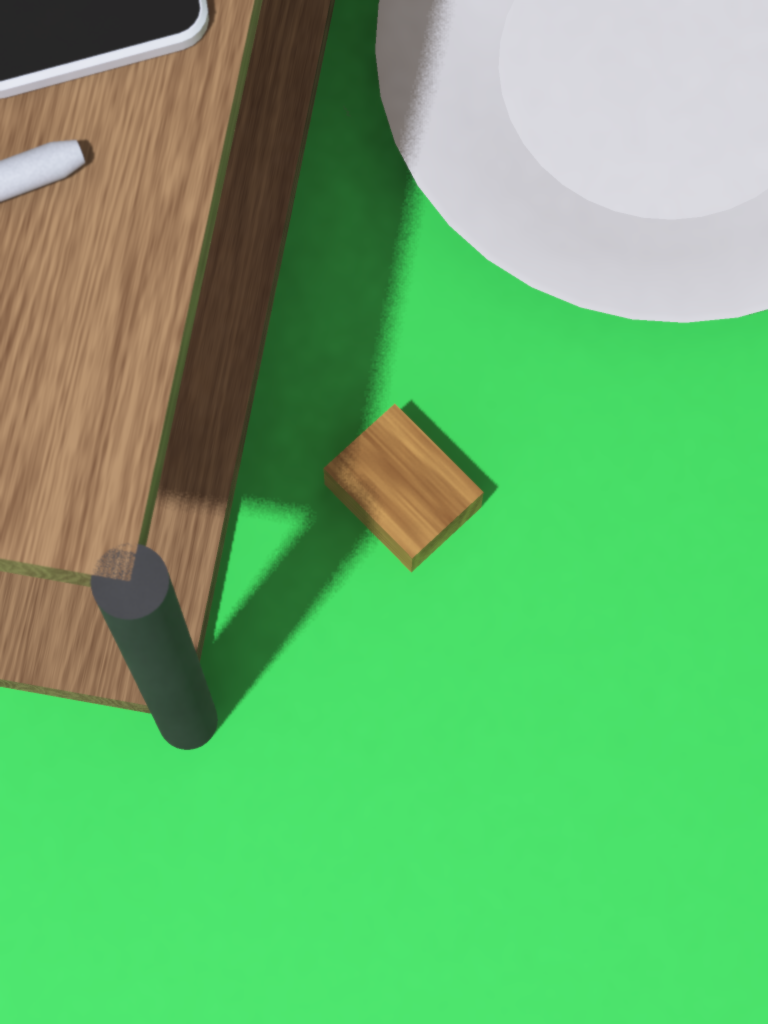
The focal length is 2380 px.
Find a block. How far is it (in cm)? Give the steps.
Pixel: (403, 487)
Endpoints: (355, 439), (450, 535)
Size in pixels = √((450 − 355)² + (535 − 439)²) = 135 px
Real size ≈ 4.9 cm
Distance = focal length × real size ÷ size in pixels = 2380 × 4.9 ÷ 135 = 86.4 cm
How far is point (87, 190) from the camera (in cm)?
68.6
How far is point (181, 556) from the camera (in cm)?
85.9
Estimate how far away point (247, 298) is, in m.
0.885
